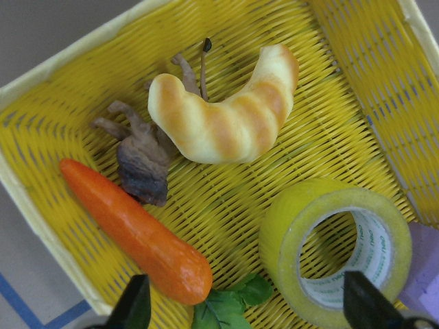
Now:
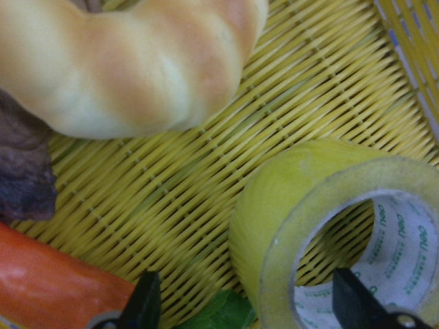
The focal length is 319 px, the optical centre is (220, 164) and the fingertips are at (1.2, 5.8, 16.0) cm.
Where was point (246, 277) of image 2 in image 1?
[269, 258]
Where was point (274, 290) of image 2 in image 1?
[287, 260]
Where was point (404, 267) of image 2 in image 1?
[372, 265]
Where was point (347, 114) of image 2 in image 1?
[339, 163]
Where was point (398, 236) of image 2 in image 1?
[370, 246]
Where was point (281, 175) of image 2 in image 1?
[294, 194]
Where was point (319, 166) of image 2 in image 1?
[317, 190]
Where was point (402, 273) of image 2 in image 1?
[371, 269]
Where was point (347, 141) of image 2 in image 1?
[339, 180]
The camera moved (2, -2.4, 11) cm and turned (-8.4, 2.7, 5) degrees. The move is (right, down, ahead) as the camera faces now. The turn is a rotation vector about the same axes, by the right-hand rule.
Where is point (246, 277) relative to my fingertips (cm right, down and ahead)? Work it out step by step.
Match in image 1: (269, 258)
Lens distortion: small
With the camera's turn undone = (269, 258) rotated by (8.4, -2.7, -5) degrees = (258, 205)
Disparity in y = 205 - 277 = -72 px
Pixels from centre = 205 - 164 = 41 px
Depth = (focal length · move down - pixels from centre · move ahead) / disparity = (319 · (-2.4) - 41 · 11) / (-72) = (-765.6 - 451) / (-72) = -1216.6 / (-72) = 16.9 cm
Right of the camera = (x - centre x) · depth / focal length = (246 - 220) · 16.9 / 319 = 1.4 cm
Down from the camera = (y - centre y) · depth / focal length = (277 - 164) · 16.9 / 319 = 6.0 cm
From the fingertips = (right, down, depth) - fingertips = (1.4, 6.0, 16.9) - (1.2, 5.8, 16.0) = (0.2, 0.2, 0.9) cm
Between the fingers? maybe
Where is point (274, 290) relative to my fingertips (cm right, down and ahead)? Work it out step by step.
Match in image 1: (287, 260)
Lens distortion: small
With the camera's turn undone = (287, 260) rotated by (8.4, -2.7, -5) degrees = (275, 205)
Disparity in y = 205 - 290 = -85 px
Pixels from centre = 205 - 164 = 41 px
Depth = (focal length · move down - pixels from centre · move ahead) / disparity = (319 · (-2.4) - 41 · 11) / (-85) = (-765.6 - 451) / (-85) = -1216.6 / (-85) = 14.3 cm
Right of the camera = (x - centre x) · depth / focal length = (274 - 220) · 14.3 / 319 = 2.4 cm
Down from the camera = (y - centre y) · depth / focal length = (290 - 164) · 14.3 / 319 = 5.6 cm
From the fingertips = (right, down, depth) - fingertips = (2.4, 5.6, 14.3) - (1.2, 5.8, 16.0) = (1.2, -0.2, -1.7) cm
Between the fingers? yes
